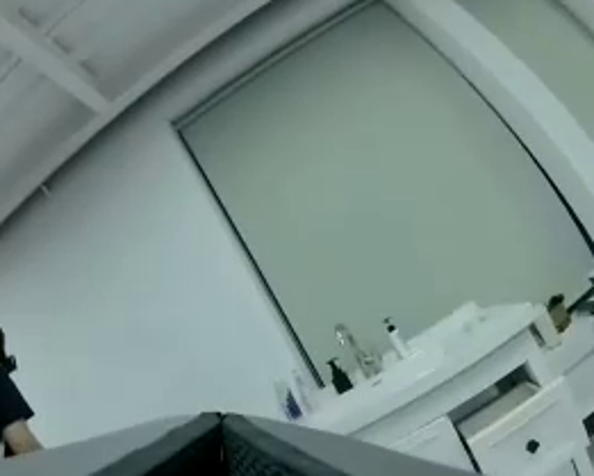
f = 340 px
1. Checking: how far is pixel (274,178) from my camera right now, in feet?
5.9 ft.
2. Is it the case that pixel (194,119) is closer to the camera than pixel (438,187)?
No.
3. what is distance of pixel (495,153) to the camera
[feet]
5.5 ft.
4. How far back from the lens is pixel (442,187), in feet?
5.5 ft.
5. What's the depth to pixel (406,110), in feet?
5.8 ft.
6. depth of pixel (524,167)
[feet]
5.3 ft.
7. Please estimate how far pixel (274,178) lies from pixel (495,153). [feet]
3.7 ft.
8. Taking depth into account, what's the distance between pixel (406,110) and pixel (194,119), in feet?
3.9 ft.
